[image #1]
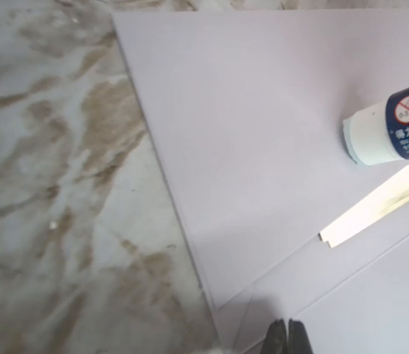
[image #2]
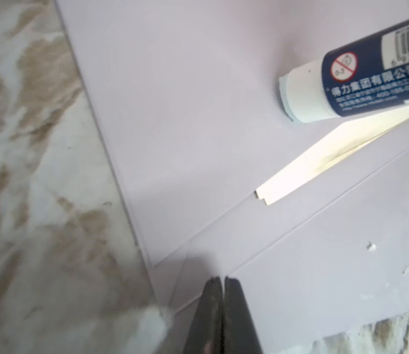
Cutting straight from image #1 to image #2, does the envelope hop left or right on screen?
left
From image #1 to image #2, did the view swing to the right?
yes
